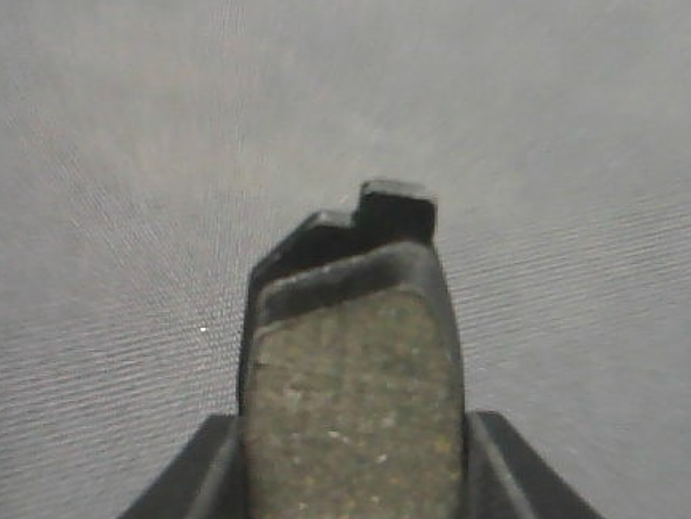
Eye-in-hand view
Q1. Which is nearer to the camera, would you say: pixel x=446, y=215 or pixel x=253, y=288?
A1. pixel x=253, y=288

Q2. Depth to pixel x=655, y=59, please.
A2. approx. 35.7 cm

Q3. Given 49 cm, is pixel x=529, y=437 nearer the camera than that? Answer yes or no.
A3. yes

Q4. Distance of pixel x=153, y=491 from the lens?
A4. approx. 9.9 cm

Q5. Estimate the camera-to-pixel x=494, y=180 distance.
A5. approx. 31.9 cm

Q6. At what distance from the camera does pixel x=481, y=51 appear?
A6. approx. 33.6 cm

